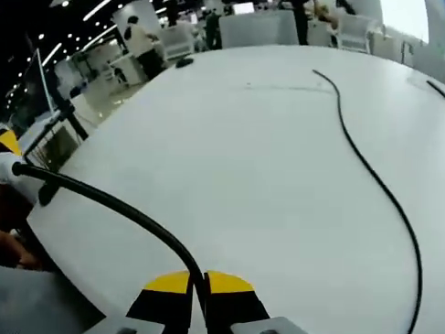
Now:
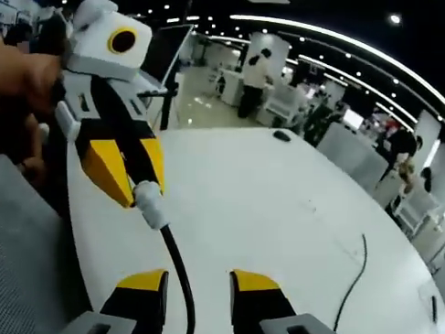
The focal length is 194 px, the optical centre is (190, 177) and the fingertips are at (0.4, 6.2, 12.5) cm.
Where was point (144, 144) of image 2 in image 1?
out of view
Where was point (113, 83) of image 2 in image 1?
out of view
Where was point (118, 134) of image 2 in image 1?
out of view
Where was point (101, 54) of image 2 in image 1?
out of view
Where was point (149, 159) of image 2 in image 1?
[0, 142]
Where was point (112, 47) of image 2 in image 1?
out of view
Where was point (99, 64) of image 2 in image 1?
out of view
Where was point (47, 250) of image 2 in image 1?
[56, 305]
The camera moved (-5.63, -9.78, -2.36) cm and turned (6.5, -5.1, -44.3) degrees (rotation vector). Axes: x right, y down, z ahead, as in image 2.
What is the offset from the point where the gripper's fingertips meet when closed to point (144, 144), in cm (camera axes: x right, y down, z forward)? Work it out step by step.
In image 1: out of view, so can't triangulate
Depth by eye ≈ 14.4 cm
Right of the camera ≈ -3.5 cm
Down from the camera ≈ -2.6 cm
Offset = (right, down, depth) − fingertips = (-3.5, -2.6, 14.4) − (0.4, 6.2, 12.5) = (-3.9, -8.8, 1.9) cm
Between the fingers? no
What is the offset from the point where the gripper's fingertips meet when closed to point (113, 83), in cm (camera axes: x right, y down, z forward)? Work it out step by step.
In image 1: out of view, so can't triangulate
Depth by eye ≈ 15.8 cm
Right of the camera ≈ -7.3 cm
Down from the camera ≈ -8.9 cm
Offset = (right, down, depth) − fingertips = (-7.3, -8.9, 15.8) − (0.4, 6.2, 12.5) = (-7.7, -15.1, 3.3) cm
Between the fingers? no
